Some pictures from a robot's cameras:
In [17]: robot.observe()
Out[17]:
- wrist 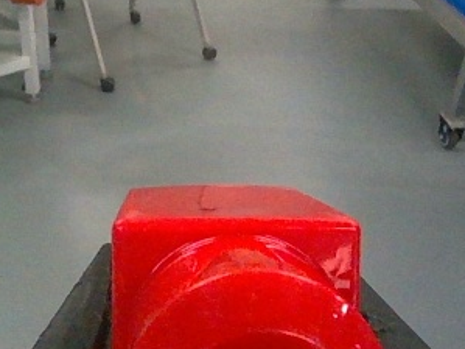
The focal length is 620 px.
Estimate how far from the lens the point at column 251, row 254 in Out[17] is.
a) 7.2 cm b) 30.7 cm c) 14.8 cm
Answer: a
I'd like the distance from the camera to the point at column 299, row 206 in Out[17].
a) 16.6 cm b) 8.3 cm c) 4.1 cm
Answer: b
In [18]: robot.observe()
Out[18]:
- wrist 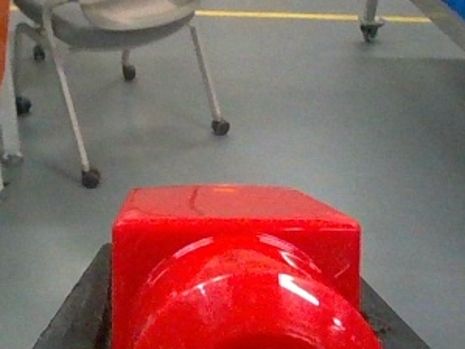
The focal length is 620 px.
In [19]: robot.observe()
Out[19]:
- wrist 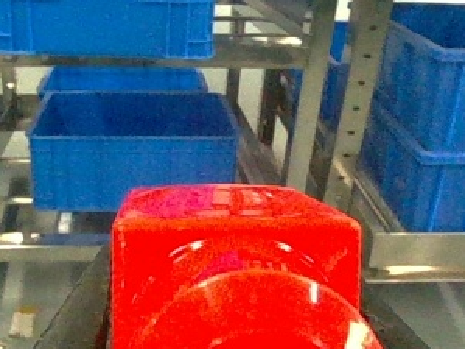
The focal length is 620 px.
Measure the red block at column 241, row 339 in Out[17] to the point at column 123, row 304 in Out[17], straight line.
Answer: 1.9 cm
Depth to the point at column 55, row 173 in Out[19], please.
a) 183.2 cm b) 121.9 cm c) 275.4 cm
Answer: b
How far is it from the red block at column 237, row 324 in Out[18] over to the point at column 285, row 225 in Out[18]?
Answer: 1.6 cm
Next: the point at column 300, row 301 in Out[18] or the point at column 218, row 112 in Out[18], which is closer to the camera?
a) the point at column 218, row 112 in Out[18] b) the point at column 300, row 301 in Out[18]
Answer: b
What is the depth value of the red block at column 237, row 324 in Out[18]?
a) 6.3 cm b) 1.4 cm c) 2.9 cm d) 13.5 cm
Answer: a
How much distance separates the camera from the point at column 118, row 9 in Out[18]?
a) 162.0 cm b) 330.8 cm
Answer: a
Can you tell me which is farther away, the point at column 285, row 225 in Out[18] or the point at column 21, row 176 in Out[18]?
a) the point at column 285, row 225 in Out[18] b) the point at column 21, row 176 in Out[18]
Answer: b
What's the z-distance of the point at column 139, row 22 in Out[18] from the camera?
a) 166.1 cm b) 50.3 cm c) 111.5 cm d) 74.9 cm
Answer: a
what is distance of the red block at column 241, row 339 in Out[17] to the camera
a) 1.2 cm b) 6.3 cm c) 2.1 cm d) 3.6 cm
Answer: b
